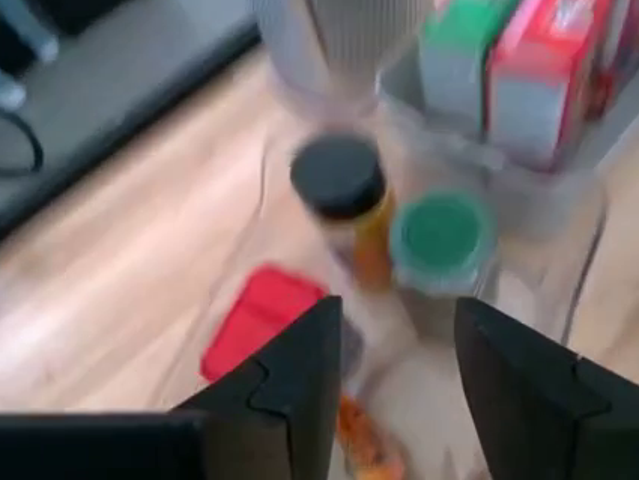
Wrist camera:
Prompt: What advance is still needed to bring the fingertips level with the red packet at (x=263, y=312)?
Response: About 11.8 centimetres.

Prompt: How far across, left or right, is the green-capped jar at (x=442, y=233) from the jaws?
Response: Approximately 2.7 centimetres to the right.

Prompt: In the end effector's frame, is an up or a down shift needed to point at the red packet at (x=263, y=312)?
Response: Move down.

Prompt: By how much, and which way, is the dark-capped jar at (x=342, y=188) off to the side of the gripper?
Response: 1.8 centimetres to the left, approximately.

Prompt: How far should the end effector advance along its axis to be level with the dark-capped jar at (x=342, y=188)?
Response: The dark-capped jar at (x=342, y=188): 12.7 centimetres.

